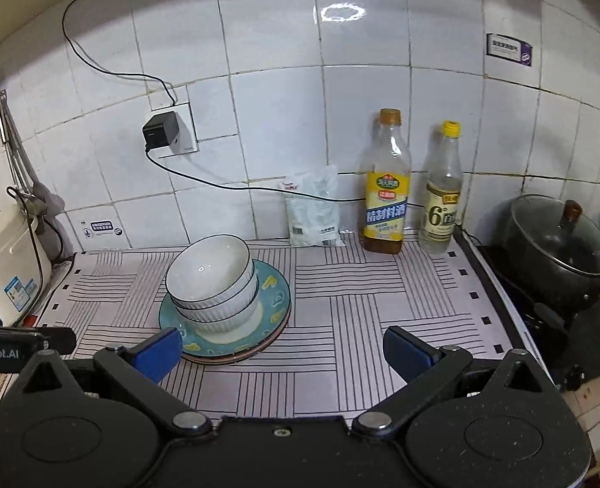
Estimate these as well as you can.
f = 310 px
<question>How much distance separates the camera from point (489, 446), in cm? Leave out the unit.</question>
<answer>4.2</answer>
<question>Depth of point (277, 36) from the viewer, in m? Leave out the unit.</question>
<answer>0.429</answer>
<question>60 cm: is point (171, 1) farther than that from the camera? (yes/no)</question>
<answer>no</answer>
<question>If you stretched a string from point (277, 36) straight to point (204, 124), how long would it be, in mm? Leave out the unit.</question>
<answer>202</answer>
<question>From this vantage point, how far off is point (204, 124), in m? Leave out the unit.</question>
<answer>0.513</answer>
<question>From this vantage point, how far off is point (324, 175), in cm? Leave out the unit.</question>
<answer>55.7</answer>
